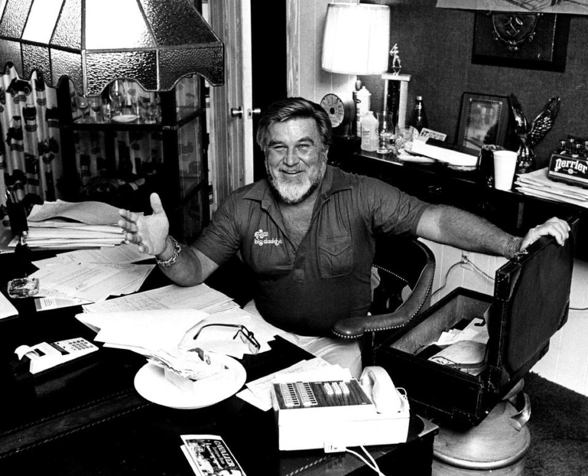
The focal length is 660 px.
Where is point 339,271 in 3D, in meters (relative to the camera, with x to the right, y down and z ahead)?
(0.16, 0.12, 2.28)

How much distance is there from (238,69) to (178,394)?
7.64ft

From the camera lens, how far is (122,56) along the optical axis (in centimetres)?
122

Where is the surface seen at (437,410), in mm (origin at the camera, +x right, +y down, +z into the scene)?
(406, 487, 1871)

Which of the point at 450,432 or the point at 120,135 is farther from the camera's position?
the point at 120,135

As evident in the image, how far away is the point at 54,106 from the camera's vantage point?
150 inches

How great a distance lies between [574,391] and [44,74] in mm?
2618

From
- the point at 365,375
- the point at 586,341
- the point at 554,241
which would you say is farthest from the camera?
the point at 586,341

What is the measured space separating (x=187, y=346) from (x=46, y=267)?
81 centimetres

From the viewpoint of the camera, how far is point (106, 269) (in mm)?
2283

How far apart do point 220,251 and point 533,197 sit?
1.24 metres

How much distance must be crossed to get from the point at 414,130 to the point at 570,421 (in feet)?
4.87

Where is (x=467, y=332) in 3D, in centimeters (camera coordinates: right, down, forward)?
(59, 32, 223)

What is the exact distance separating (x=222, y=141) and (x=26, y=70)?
8.34 ft

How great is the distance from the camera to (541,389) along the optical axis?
2.98m

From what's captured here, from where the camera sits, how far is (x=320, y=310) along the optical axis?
2.28 meters

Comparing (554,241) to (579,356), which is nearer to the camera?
(554,241)

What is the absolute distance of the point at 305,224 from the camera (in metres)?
2.33

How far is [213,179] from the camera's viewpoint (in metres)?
4.31

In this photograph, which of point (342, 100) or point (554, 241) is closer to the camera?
point (554, 241)

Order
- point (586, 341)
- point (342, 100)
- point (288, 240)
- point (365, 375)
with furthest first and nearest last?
point (342, 100)
point (586, 341)
point (288, 240)
point (365, 375)

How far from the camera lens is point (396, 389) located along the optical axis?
1.43 meters

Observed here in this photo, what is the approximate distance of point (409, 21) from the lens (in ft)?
10.8
